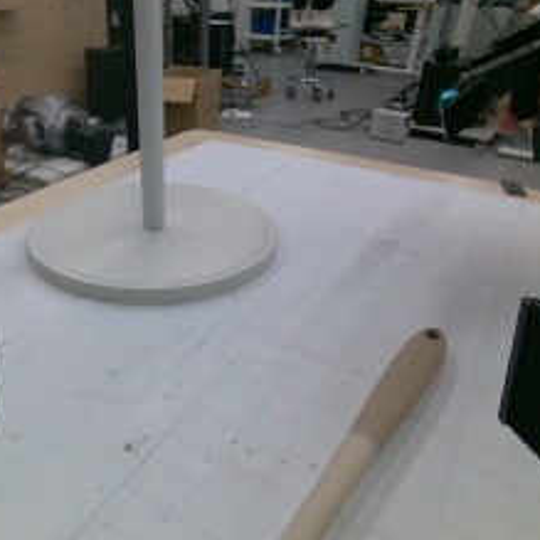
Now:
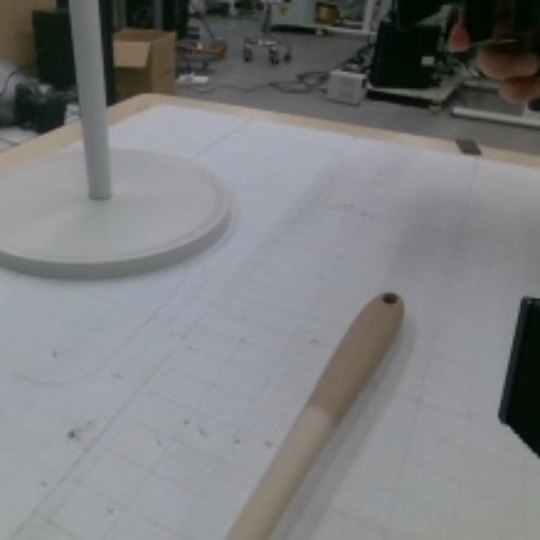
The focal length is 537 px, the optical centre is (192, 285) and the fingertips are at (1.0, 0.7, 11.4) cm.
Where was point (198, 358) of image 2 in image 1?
[246, 383]
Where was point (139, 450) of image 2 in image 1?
[190, 464]
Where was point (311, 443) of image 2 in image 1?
[354, 467]
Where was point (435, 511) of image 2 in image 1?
out of view
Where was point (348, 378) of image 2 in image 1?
[391, 408]
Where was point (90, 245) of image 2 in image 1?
[144, 272]
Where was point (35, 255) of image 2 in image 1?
[93, 279]
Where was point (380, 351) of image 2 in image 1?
[423, 384]
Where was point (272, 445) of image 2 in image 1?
[316, 467]
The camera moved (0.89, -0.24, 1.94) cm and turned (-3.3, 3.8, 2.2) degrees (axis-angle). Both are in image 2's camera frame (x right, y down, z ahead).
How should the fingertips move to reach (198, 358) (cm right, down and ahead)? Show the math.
Same point in image 1: (246, 383)
Lens distortion: small
Corrected for the turn = (246, 383) rotated by (3.3, -3.8, -2.2) degrees = (213, 350)
Shift in x = 213 − 198 = 15 px
Pixels from centre = 213 − 192 = 21 px
Depth = (focal length × move right − pixels from centre × move ahead) ÷ shift = (537 × 0.89 − 21 × 1.94) ÷ 15 = (477.93 − 40.74) ÷ 15 = 437.19 ÷ 15 = 29.1 cm
Right of the camera = (x − centre x) × depth ÷ focal length = (198 − 192) × 29.1 ÷ 537 = 0.3 cm
Down from the camera = (y − centre y) × depth ÷ focal length = (358 − 285) × 29.1 ÷ 537 = 4.0 cm
Offset = (right, down, depth) − fingertips = (0.3, 4.0, 29.1) − (1.0, 0.7, 11.4) = (-0.7, 3.3, 17.7) cm
If I closed now, would that point be between the fingertips? no
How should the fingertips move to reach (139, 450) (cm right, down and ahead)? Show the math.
Same point in image 1: (190, 464)
Lens distortion: small
Corrected for the turn = (190, 464) rotated by (3.3, -3.8, -2.2) degrees = (161, 431)
Shift in x = 161 − 139 = 22 px
Pixels from centre = 161 − 192 = -31 px
Depth = (focal length × move right − pixels from centre × move ahead) ÷ shift = (537 × 0.89 − (-31) × 1.94) ÷ 22 = (477.93 − (-60.14)) ÷ 22 = 538.07 ÷ 22 = 24.5 cm
Right of the camera = (x − centre x) × depth ÷ focal length = (139 − 192) × 24.5 ÷ 537 = -2.4 cm
Down from the camera = (y − centre y) × depth ÷ focal length = (450 − 285) × 24.5 ÷ 537 = 7.5 cm
Offset = (right, down, depth) − fingertips = (-2.4, 7.5, 24.5) − (1.0, 0.7, 11.4) = (-3.4, 6.8, 13.1) cm
If I closed now, would that point be between the fingertips? no
